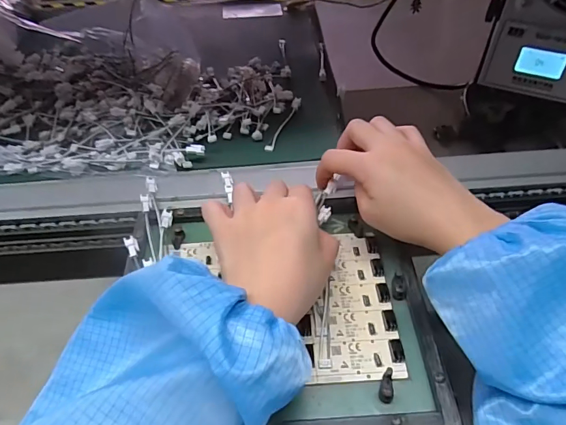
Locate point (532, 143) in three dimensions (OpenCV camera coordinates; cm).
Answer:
(35.1, -9.7, 58.2)

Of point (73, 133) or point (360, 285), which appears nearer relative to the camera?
point (360, 285)

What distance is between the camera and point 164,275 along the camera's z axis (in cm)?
22.9

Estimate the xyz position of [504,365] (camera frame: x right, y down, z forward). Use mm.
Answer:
(131, 90, 244)

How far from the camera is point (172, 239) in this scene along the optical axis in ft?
1.226

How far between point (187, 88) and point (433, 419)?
45.1cm

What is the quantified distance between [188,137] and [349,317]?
10.41 inches

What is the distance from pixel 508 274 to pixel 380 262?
12.6cm

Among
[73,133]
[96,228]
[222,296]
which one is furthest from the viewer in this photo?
[73,133]

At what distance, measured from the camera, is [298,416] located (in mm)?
279

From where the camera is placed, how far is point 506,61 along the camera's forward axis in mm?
526

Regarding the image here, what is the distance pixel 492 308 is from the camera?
24.7 centimetres

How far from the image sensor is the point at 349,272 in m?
0.354

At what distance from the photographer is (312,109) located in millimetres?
500

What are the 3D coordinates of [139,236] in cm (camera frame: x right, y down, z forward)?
(-12.9, 2.1, 37.1)

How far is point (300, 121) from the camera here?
0.485 meters

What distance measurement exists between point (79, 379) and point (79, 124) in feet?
1.037

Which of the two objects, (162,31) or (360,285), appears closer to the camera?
(360,285)

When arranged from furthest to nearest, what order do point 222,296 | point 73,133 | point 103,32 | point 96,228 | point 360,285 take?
1. point 103,32
2. point 73,133
3. point 96,228
4. point 360,285
5. point 222,296

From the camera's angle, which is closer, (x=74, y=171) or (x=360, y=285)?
(x=360, y=285)

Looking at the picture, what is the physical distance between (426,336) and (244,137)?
280mm

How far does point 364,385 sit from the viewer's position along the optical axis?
29.5cm

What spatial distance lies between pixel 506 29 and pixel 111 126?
0.486 metres
